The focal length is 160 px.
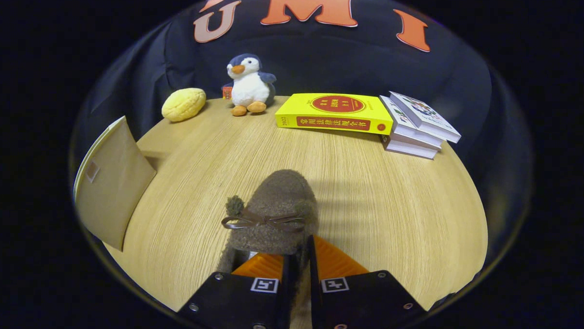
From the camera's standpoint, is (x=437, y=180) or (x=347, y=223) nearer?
(x=347, y=223)

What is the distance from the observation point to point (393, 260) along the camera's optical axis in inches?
5.57

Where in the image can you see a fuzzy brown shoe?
(273, 211)

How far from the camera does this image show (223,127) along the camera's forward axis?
0.390 m

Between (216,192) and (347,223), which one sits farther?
(216,192)

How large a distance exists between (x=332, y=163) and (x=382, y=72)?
19.45 inches

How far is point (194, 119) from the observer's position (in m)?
0.454

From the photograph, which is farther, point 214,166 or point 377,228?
point 214,166

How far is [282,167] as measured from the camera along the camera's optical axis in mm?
274

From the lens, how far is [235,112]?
419 millimetres

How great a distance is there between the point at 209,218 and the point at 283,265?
165 mm

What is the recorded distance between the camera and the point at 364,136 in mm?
337

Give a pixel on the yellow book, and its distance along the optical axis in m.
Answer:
[336, 114], 0.317 m

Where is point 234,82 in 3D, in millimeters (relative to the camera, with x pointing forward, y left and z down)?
(392, 173, -280)

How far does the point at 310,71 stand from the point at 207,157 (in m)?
0.508

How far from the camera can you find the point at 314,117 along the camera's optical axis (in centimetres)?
32.8

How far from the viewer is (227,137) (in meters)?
0.355

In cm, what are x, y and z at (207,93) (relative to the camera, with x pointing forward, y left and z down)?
(72.8, 48.3, -47.0)

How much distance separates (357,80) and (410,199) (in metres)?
0.514
